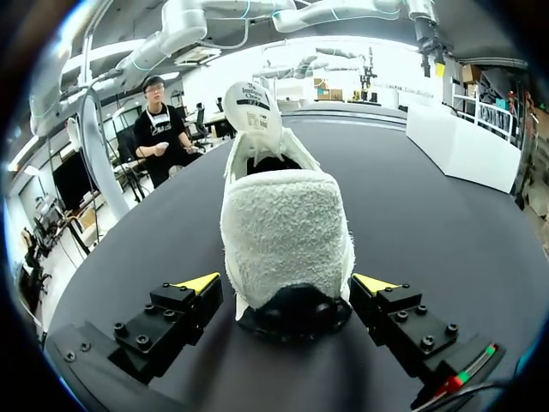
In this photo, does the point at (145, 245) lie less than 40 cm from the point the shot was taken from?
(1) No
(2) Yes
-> 2
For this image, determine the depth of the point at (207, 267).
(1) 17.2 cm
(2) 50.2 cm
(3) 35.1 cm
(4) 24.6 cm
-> 1
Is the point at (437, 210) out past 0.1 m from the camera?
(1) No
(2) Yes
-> 2
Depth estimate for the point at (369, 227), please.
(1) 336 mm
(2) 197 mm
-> 2
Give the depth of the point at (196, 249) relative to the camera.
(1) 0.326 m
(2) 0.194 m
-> 2
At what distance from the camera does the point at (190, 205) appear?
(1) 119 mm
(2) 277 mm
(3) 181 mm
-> 2
